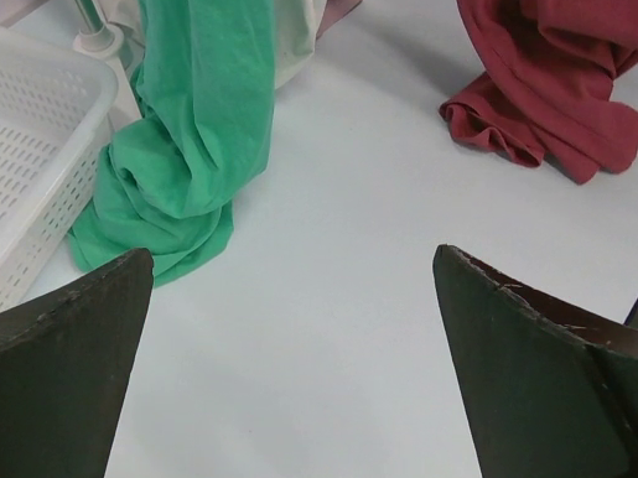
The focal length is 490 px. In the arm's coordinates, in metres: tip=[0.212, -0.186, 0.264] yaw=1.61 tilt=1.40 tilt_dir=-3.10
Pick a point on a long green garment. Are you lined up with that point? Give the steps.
Long green garment: pixel (174, 169)
Where the gripper would land, going straight down: (313, 388)
Gap right in the picture ≈ -0.107 m
Gap up in the picture ≈ 0.157 m
Picture right, in the arm's axes = (cos(yaw), sin(yaw)) = (cos(1.61), sin(1.61)) = (-0.039, 0.999)
Picture up, in the arm's axes = (-sin(yaw), cos(yaw)) = (-0.999, -0.039)
Move = gap right * picture right + gap up * picture up = -0.107 * (-0.039, 0.999) + 0.157 * (-0.999, -0.039) = (-0.153, -0.113) m
Goal = tip + move = (0.212, -0.186) + (-0.153, -0.113) = (0.059, -0.299) m
Distance to move = sqrt((-0.153)^2 + (-0.113)^2) = 0.190 m
Lined up (within 0.02 m)? 0.190 >= 0.02, so no
